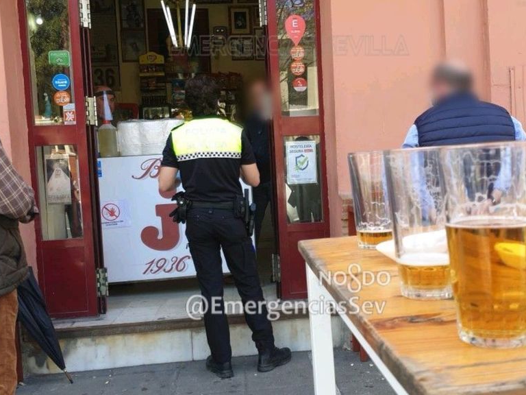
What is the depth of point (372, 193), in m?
1.538
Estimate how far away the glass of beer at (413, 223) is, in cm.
106.5
